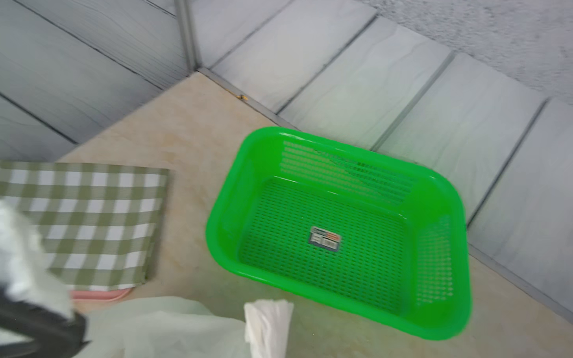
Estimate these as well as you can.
3D dist the point at x=453, y=71 to the point at x=447, y=177 = 16.0 centimetres
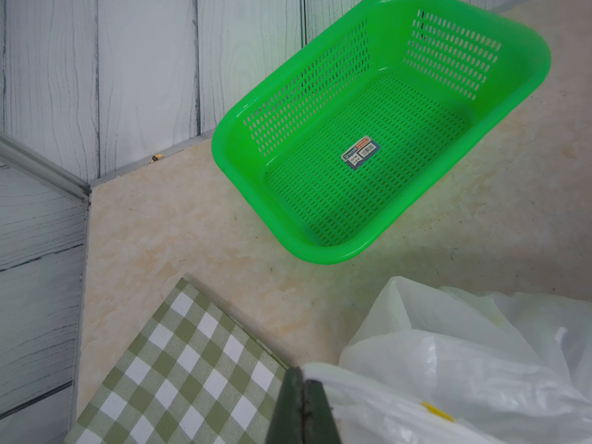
3D dist the point at x=178, y=229 to the point at x=309, y=73 = 30.2 centimetres
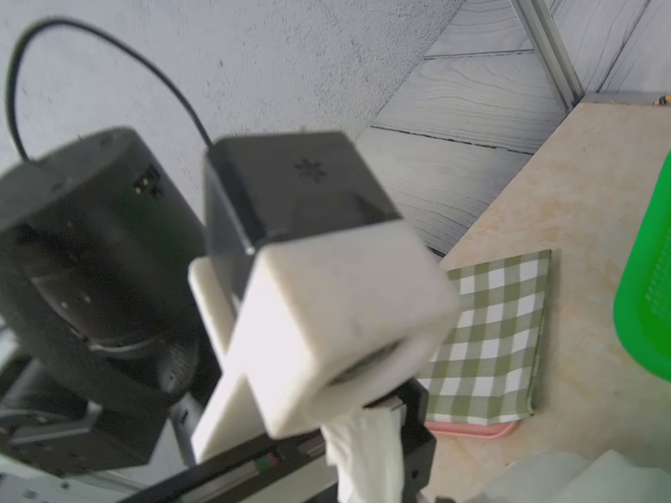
3D dist the point at x=635, y=412 to the point at x=556, y=38 = 54.5 centimetres
